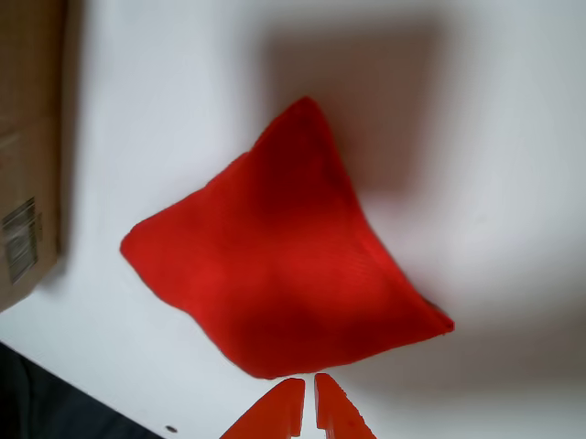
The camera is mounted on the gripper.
Q1. In this photo, does the box wall at (27, 155) lie less than 40 mm from the point the shot was taken from?
A1. no

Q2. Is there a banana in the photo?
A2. No, there isn't one.

Q3. does the surface at (559, 400) sit further than 210 mm away from the lens
A3. no

Q4. Based on this photo, what's the distance between the box wall at (27, 155) and the point at (280, 274)? [millimeters] Number only.
A4. 94

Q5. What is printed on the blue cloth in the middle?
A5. The cloth is red, with no visible print.

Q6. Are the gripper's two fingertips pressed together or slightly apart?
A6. The two fingertips are slightly apart.

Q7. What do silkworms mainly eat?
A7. Mulberry leaves.

Q8. What distance separates the point at (280, 274) from the camera? [millimeters] Number only.
A8. 113

